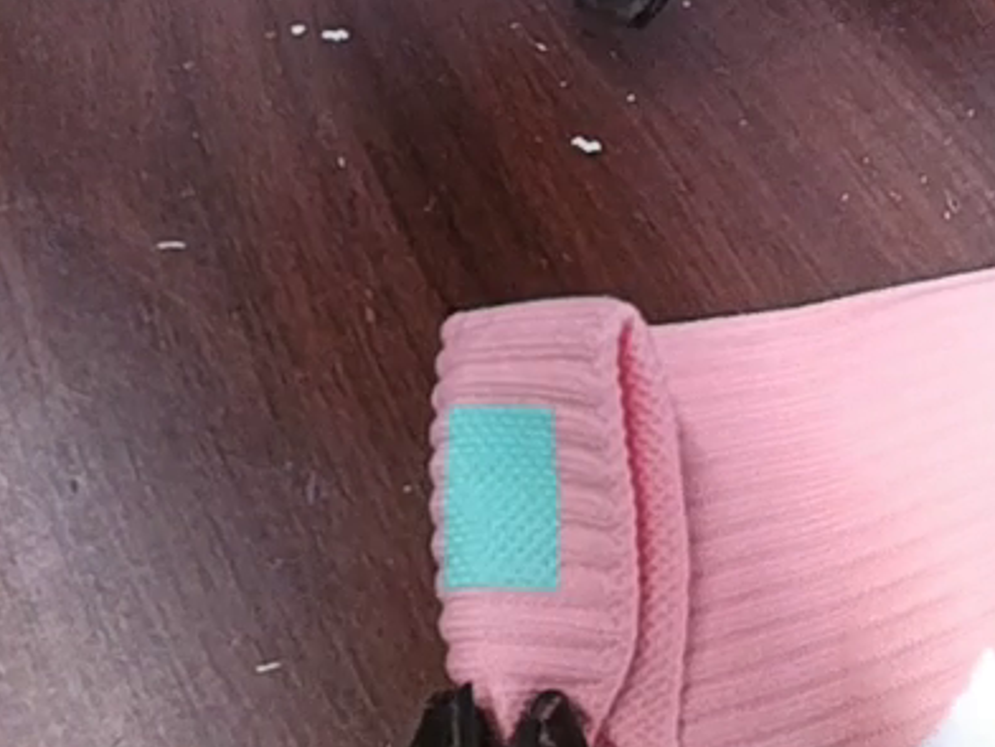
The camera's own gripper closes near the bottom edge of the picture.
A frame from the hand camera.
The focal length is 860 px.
1. to get to the pink sock at <866, 562>, which way does the gripper go and how far on each axis
A. right: 0.053 m, up: 0.003 m, forward: 0.022 m
B. left: 0.053 m, up: 0.003 m, forward: 0.022 m
A
